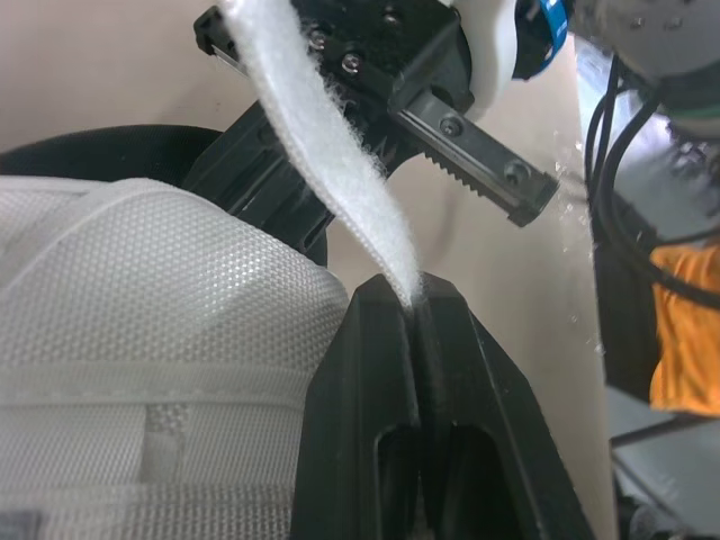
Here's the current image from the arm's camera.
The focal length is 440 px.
(1) From this vantage point, how far off is the spot at <596, 261>?
(1) 0.204 m
(2) 0.402 m
(3) 0.286 m
(4) 0.146 m
Solution: 3
(2) Need depth of the spot at <509, 374> from the camera.
(1) 0.032 m
(2) 0.064 m
Solution: 2
(3) Give me the depth of the spot at <172, 309>.
(1) 0.074 m
(2) 0.045 m
(3) 0.027 m
Solution: 1
(4) what is distance of the spot at <48, 354> to the camera
(1) 0.015 m
(2) 0.067 m
(3) 0.140 m
(4) 0.032 m
Solution: 2
(5) Check whether the distance from the camera to the spot at <266, 219> is below 0.2 m.
(1) Yes
(2) No
Solution: 1
